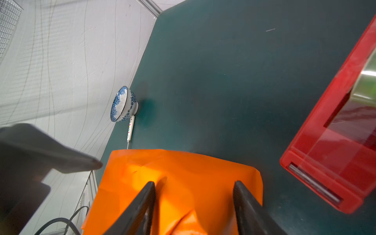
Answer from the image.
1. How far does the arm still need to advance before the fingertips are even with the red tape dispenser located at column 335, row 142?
0.017 m
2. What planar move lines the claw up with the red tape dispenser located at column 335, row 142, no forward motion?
0.110 m right and 0.023 m up
